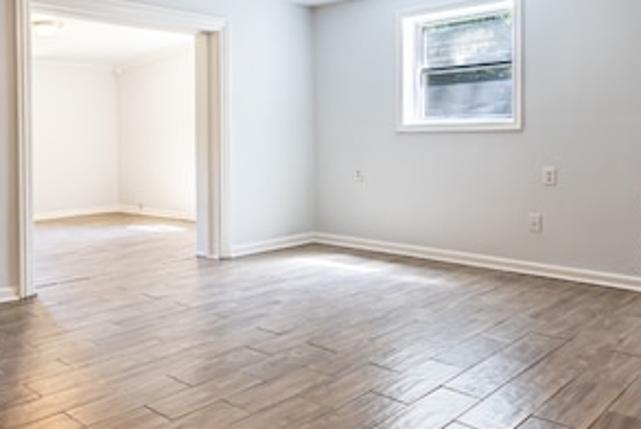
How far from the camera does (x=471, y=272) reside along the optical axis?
504cm

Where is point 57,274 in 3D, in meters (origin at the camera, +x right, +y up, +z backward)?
(-2.05, -0.47, -4.64)

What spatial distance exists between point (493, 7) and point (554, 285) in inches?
85.4

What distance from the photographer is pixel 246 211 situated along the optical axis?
220 inches

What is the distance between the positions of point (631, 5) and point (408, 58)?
170cm

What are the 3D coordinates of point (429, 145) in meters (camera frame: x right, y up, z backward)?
(0.89, 0.61, -5.49)

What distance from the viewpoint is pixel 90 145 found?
8.66 meters

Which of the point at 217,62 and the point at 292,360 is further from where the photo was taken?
the point at 217,62

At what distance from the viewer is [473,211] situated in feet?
17.5

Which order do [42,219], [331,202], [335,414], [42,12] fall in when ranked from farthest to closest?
[42,219], [331,202], [42,12], [335,414]

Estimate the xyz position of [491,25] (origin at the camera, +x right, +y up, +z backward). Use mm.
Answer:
(1341, 1555, -5205)

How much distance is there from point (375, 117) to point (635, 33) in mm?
2071

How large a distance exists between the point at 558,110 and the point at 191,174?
487 cm

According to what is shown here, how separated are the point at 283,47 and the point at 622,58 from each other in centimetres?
272

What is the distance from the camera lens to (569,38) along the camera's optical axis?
15.6ft

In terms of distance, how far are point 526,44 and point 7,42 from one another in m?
3.76

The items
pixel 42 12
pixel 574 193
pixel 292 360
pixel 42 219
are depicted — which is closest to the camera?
pixel 292 360

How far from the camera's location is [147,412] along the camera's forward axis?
2.41 m

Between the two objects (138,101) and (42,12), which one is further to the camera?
(138,101)

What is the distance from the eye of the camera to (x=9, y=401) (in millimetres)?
2419

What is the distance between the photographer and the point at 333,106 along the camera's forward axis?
6.03 metres

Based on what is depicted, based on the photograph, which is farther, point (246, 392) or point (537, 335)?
point (537, 335)

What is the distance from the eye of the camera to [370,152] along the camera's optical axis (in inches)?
230
